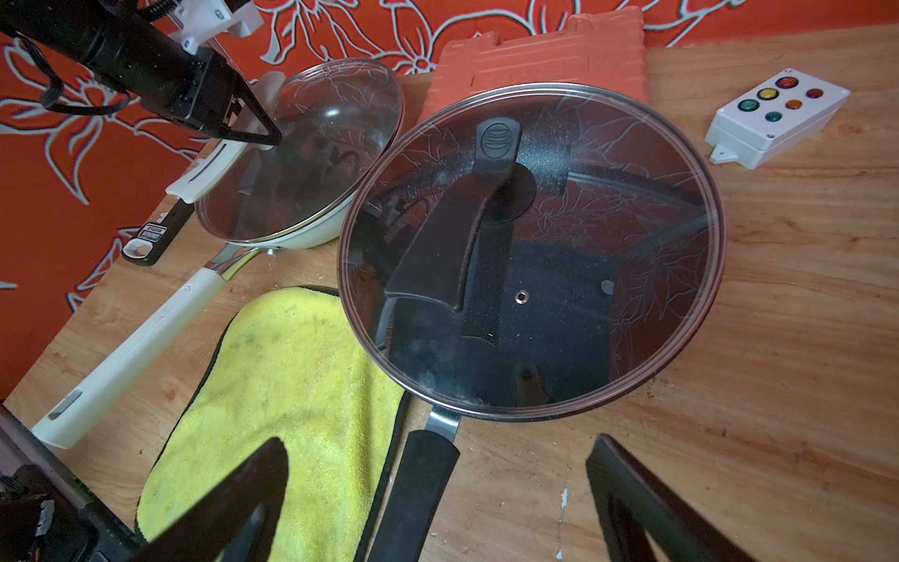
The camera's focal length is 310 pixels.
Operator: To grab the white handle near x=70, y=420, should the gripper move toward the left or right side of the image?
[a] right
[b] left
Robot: b
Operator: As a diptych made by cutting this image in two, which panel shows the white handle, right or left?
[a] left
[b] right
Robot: a
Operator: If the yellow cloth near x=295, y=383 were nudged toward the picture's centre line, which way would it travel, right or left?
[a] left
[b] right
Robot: b
